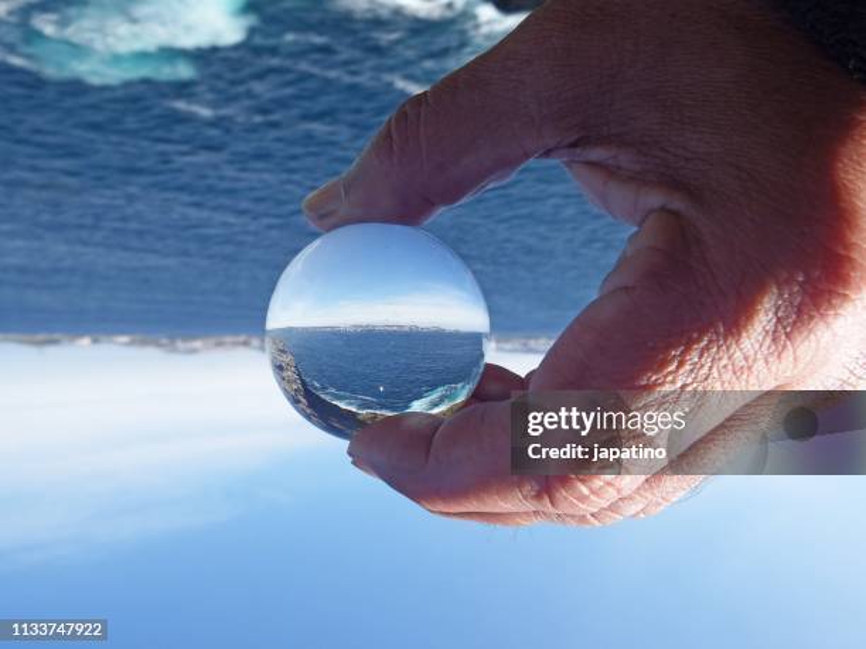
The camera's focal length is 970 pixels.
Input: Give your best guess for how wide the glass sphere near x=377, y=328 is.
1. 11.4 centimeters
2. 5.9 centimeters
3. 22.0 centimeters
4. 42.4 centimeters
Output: 2
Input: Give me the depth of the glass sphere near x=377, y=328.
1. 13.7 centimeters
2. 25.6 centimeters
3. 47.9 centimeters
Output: 2
